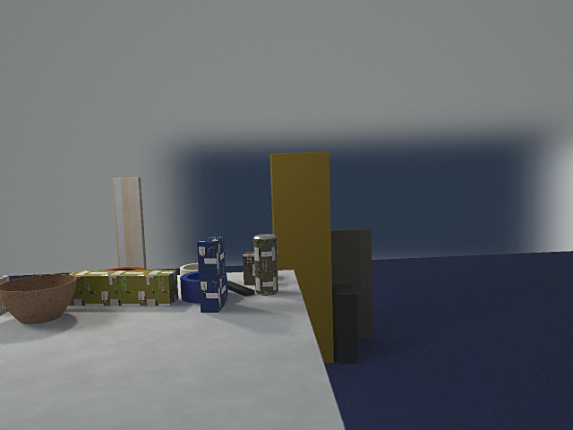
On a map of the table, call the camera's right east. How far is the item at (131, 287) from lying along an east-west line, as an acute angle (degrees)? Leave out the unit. 6
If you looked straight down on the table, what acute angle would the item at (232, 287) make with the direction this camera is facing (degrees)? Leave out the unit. 35
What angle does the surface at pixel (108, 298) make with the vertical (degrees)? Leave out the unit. 0
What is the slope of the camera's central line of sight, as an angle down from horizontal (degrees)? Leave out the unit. 7
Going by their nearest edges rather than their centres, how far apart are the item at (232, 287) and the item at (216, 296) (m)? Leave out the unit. 0.055
